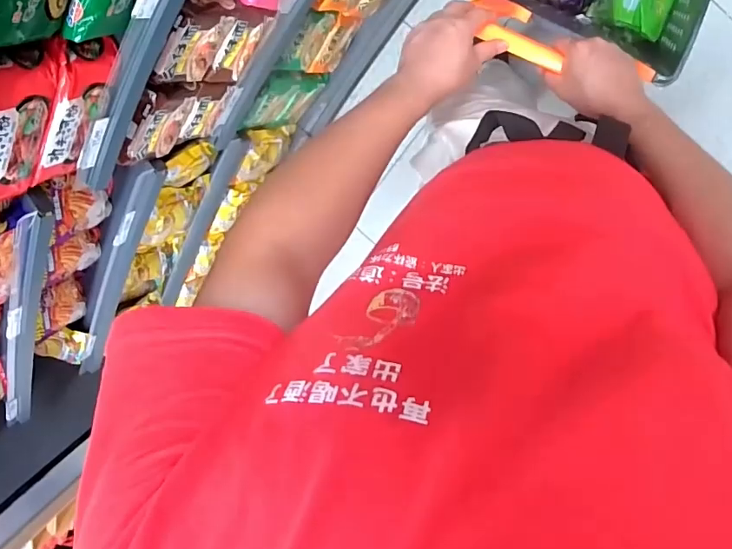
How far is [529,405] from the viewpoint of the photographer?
23.2cm

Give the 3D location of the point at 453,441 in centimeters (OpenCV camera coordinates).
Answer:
(3.5, 7.2, 21.8)

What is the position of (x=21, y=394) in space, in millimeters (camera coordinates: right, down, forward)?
(-901, 328, 1150)

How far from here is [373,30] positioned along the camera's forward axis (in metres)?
1.288

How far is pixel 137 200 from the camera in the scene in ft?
3.478

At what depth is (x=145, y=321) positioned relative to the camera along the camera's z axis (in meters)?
0.308

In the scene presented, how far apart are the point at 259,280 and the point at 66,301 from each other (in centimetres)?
111.2

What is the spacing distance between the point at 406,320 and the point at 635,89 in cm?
37.6

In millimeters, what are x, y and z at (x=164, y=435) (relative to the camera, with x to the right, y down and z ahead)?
(-103, 82, 248)

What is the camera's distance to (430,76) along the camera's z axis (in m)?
0.483

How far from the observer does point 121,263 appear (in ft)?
3.786

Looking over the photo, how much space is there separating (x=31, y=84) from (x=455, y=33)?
571 millimetres

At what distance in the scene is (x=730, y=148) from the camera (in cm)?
110.8

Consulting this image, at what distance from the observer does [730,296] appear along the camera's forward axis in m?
0.356

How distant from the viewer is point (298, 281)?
394mm
